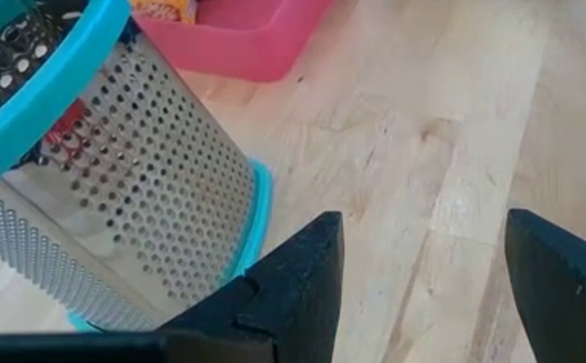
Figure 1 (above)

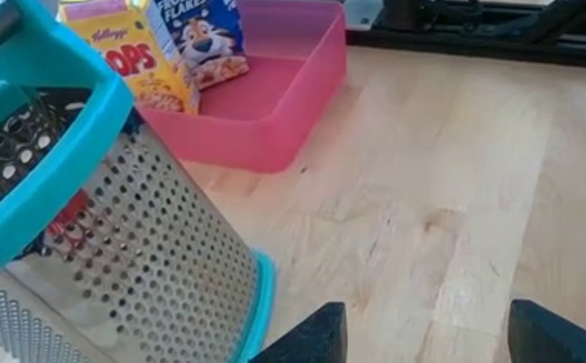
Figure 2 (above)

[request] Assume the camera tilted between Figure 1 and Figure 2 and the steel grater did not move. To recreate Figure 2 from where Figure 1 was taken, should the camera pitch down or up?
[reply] Up
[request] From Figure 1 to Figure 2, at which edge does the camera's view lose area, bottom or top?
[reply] Bottom
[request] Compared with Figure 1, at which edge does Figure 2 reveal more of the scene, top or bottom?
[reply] Top
